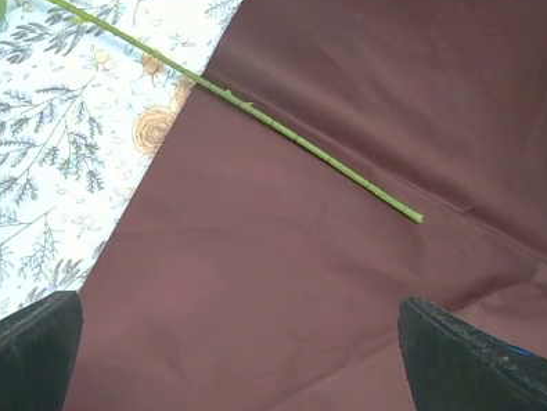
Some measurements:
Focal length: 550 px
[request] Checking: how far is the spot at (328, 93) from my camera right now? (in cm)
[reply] Roughly 44.0 centimetres.
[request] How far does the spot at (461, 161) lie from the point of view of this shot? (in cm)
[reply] Roughly 45.6 centimetres.
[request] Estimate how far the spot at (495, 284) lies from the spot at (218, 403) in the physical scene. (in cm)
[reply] My estimate is 24.3 centimetres.
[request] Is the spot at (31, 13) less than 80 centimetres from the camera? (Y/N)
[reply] Y.
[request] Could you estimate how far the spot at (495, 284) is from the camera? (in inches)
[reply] 17.7 inches, roughly.
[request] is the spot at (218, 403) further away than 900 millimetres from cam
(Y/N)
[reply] N.
